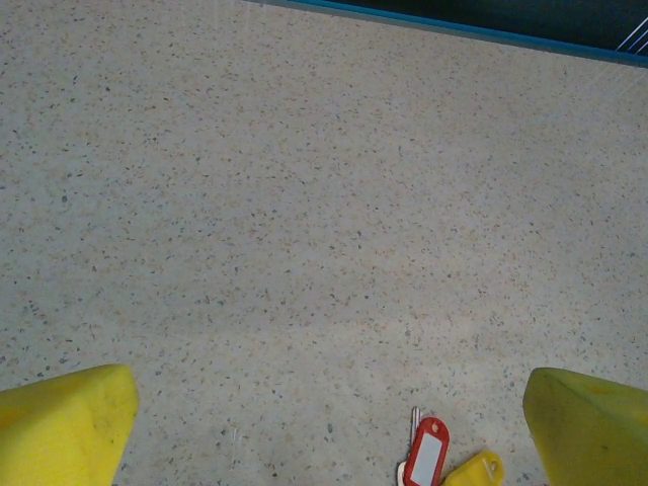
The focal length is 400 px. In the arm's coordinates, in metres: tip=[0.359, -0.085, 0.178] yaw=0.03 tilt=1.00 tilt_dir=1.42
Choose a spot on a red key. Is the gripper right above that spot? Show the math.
Red key: pixel (428, 453)
Going straight down, the gripper lands at: (258, 428)
Gap right in the picture ~ 0.109 m
Gap up in the picture ~ -0.012 m
Picture right, in the arm's axes = (cos(yaw), sin(yaw)) = (cos(0.03), sin(0.03)) = (1.000, 0.030)
Picture up, in the arm's axes = (-sin(yaw), cos(yaw)) = (-0.030, 1.000)
Move = gap right * picture right + gap up * picture up = 0.109 * (1.000, 0.030) + (-0.012) * (-0.030, 1.000) = (0.109, -0.009) m
New position = tip + move = (0.359, -0.085) + (0.109, -0.009) = (0.468, -0.094) m
Length of the move = sqrt(0.109**2 + (-0.009)**2) = 0.109 m
Lined up (within 0.02 m)? 0.109 >= 0.02, so no
